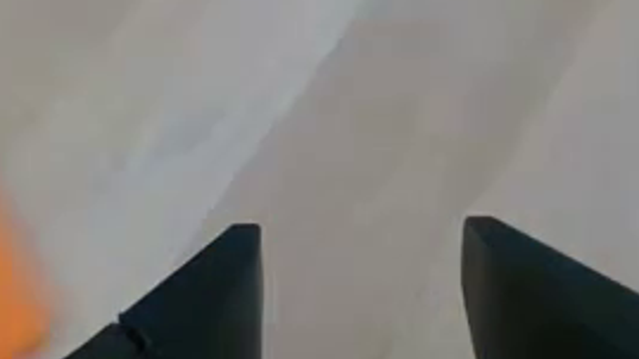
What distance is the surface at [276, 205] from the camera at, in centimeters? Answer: It's 17.4cm away.
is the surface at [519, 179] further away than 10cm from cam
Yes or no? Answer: Yes
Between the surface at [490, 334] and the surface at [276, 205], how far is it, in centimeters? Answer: roughly 8.4cm
